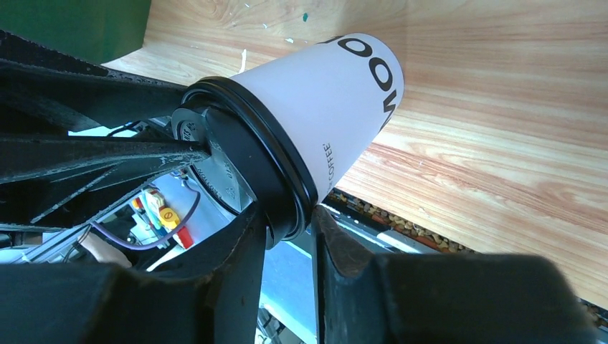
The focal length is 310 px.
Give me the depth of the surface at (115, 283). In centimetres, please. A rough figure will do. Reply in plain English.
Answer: The camera is separated from the surface at (115, 283) by 4 centimetres.
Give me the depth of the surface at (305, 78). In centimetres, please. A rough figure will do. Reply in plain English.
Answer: Along the camera's viewing axis, the surface at (305, 78) is 14 centimetres out.
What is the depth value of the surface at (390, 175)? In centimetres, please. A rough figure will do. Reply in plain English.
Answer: The surface at (390, 175) sits 24 centimetres from the camera.
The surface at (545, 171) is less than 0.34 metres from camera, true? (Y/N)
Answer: Y
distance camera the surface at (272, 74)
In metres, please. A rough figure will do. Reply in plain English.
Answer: The surface at (272, 74) sits 0.14 metres from the camera.
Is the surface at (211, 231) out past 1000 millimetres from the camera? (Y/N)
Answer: N
